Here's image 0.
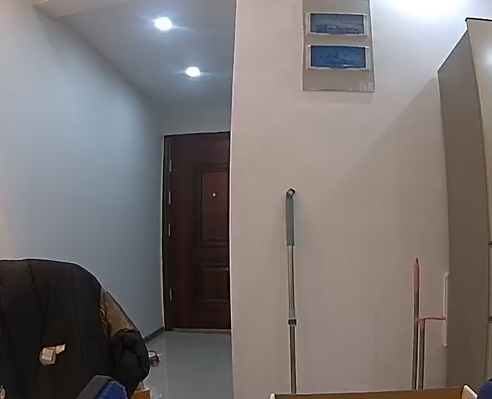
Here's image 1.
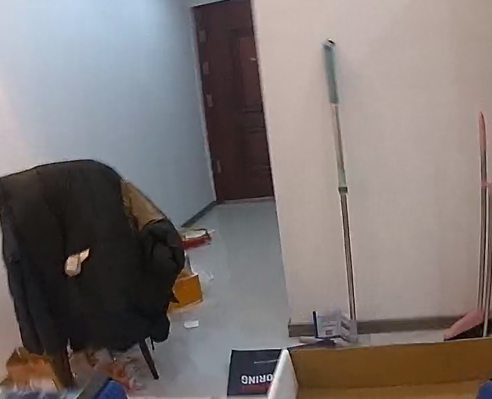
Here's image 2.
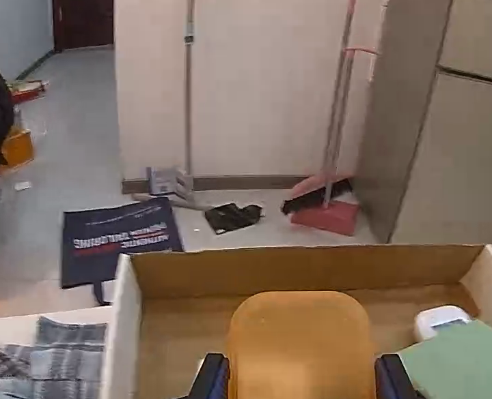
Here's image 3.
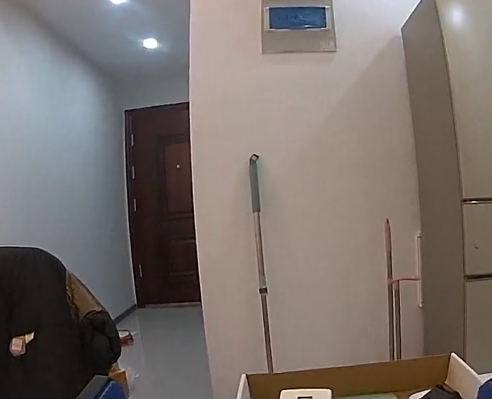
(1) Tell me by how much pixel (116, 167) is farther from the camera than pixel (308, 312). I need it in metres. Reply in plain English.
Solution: About 2.55 m.
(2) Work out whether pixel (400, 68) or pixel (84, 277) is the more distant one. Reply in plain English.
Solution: Pixel (84, 277) is further away.
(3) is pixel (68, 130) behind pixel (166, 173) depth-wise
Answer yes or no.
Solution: no
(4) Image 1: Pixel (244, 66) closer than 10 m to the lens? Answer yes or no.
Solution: yes
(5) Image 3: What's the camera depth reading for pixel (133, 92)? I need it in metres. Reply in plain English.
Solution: Pixel (133, 92) sits about 4.48 m away.
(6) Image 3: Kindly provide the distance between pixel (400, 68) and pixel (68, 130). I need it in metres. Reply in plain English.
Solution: I get 2.58 m.
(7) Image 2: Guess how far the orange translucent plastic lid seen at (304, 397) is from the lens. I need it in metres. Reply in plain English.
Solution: Estimated at 0.10 m.
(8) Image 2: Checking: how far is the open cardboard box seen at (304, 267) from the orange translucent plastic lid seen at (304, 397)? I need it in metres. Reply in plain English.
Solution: I'd say 0.15 m.
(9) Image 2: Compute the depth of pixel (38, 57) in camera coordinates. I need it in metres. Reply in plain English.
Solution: Approximately 3.38 m.
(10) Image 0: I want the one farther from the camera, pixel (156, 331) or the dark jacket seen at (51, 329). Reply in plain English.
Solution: Farther: pixel (156, 331)
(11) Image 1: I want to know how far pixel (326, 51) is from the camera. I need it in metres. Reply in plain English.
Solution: Roughly 1.44 m from the viewpoint.
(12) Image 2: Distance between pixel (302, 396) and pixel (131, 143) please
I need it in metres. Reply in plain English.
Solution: Approximately 1.59 m.
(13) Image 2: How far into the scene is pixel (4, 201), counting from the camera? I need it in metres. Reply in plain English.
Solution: The camera is 1.64 m from pixel (4, 201).
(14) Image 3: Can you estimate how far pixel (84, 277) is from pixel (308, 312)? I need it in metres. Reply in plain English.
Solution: It comes to 2.24 m.
